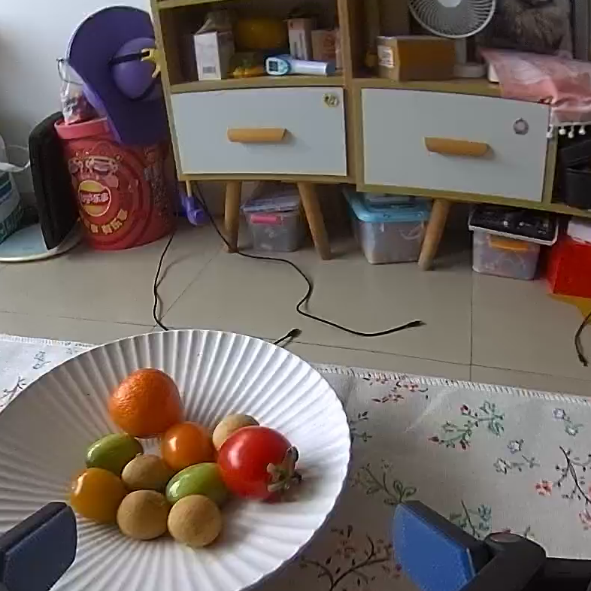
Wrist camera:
[request] Which way would a fan aimed from the red tomato located at x=258, y=459 at the small green fruit located at x=107, y=453 push the air, left or right as seen by the camera?
[reply] left
[request] Suppose a robot must pull the small green fruit located at x=107, y=453, not push it, so it ends up further off-centre in the image. Which side of the small green fruit located at x=107, y=453 should the gripper hold, left or right?
[reply] left
[request] Would the white ribbed plate located at x=28, y=456 be left of centre in a horizontally flipped copy of this image?
[reply] no
